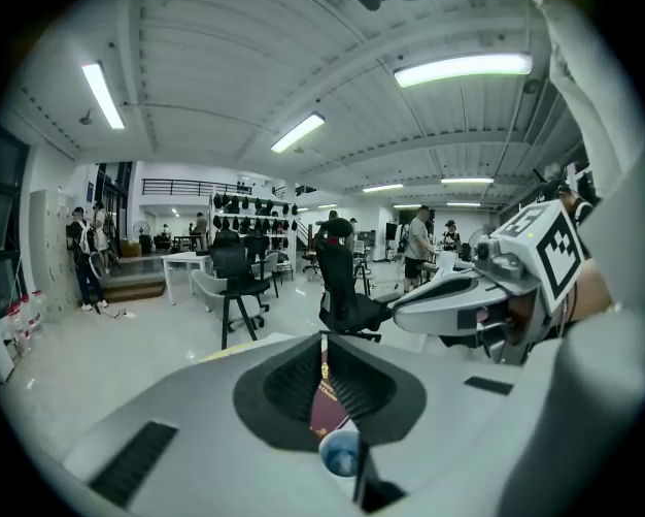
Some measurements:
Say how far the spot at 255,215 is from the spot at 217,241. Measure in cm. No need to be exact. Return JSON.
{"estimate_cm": 147}
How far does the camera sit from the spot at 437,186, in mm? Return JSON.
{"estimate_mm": 3778}
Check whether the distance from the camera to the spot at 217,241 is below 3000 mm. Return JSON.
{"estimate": true}
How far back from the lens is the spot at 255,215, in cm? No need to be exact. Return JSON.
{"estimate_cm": 308}
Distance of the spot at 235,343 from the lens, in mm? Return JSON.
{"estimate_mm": 1314}
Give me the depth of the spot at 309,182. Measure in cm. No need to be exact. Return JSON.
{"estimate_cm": 420}
